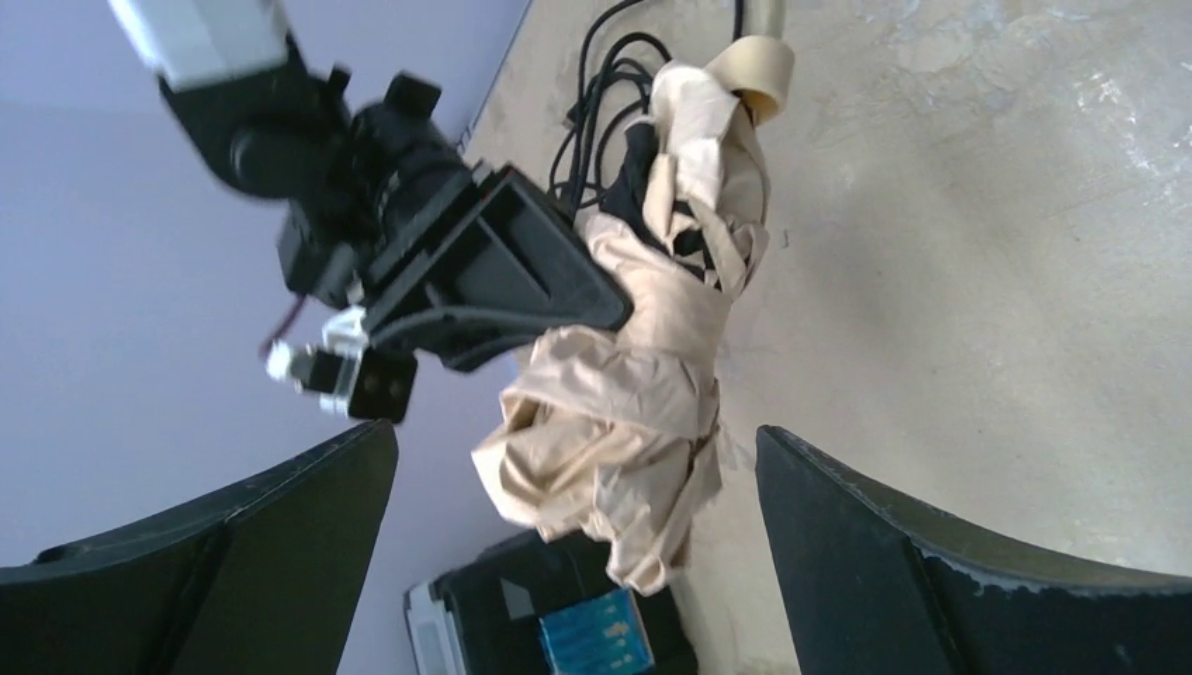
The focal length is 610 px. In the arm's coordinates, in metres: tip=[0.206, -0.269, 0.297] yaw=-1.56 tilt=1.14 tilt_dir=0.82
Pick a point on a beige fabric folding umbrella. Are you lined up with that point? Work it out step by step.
Beige fabric folding umbrella: at (598, 463)
Where the gripper would land if lowered straight down: (1070, 342)
Offset right in the picture: about -0.045 m
Offset up in the picture: about -0.028 m
Picture right, in the arm's axes = (cos(yaw), sin(yaw)) = (cos(-1.56), sin(-1.56)) = (0.011, -1.000)
Picture up, in the arm's axes = (-sin(yaw), cos(yaw)) = (1.000, 0.011)
Move = offset right * picture right + offset up * picture up = -0.045 * (0.011, -1.000) + (-0.028) * (1.000, 0.011) = (-0.028, 0.045) m
Target = tip + move = (0.206, -0.269) + (-0.028, 0.045) = (0.178, -0.224) m
Length of the move = sqrt((-0.028)^2 + 0.045^2) = 0.053 m
Lined up (within 0.02 m)? 0.053 >= 0.02, so no
